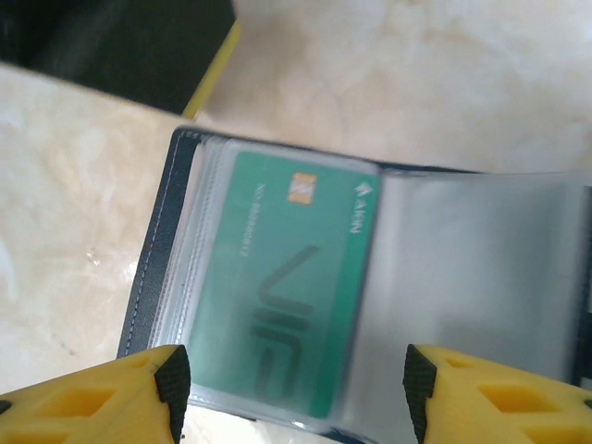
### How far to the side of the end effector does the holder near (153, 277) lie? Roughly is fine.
0.05 meters to the left

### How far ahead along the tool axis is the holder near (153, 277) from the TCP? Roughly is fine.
0.05 meters

